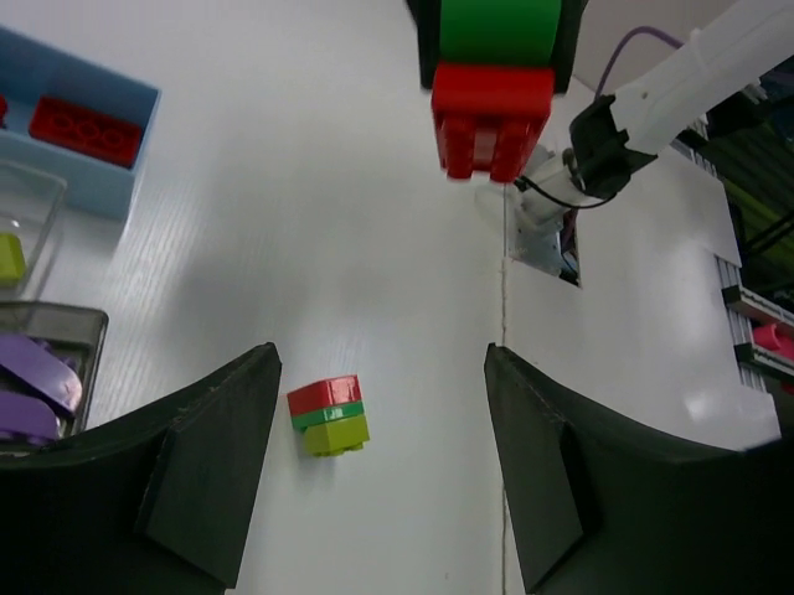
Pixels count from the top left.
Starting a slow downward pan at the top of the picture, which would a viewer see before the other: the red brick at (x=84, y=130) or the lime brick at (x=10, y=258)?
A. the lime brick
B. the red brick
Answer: B
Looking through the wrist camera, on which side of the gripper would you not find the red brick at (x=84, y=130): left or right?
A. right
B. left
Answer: A
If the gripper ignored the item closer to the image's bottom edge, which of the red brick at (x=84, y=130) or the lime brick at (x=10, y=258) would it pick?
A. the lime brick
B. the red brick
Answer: B
